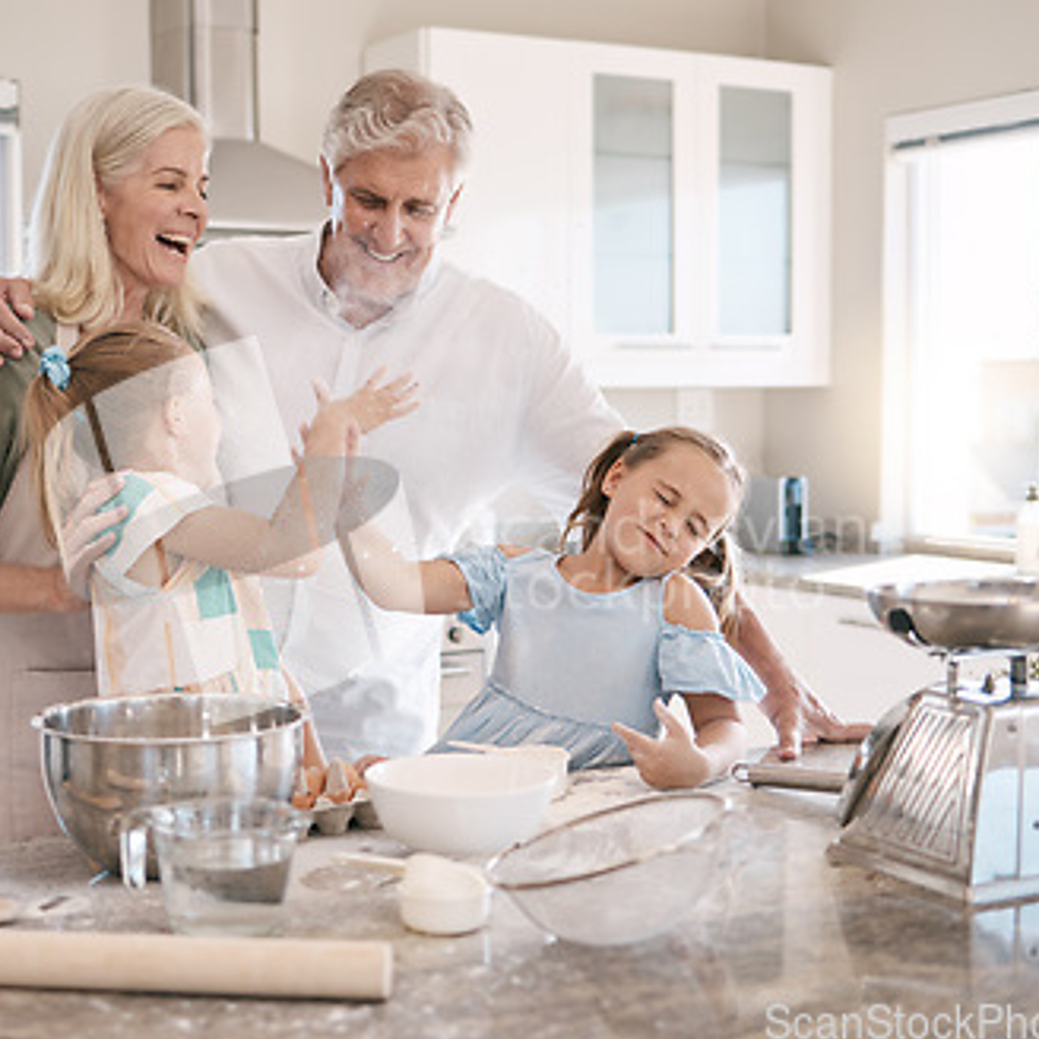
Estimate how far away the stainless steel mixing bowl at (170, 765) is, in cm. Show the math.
Opposite edges: (43, 784), (300, 769)
Actual span ≈ 20.3 cm
Span in pixels = √((300 - 43)² + (784 - 769)²) = 257 px
Focal length ≈ 1600 px
Depth = focal length × actual span / span in pixels = 1600 × 20.3 / 257 = 126.4 cm
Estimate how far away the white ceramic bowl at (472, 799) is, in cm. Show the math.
Opposite edges: (368, 793), (557, 793)
Actual span ≈ 15.6 cm
Span in pixels = 557 - 368 = 189 px
Depth = focal length × actual span / span in pixels = 1600 × 15.6 / 189 = 132.1 cm
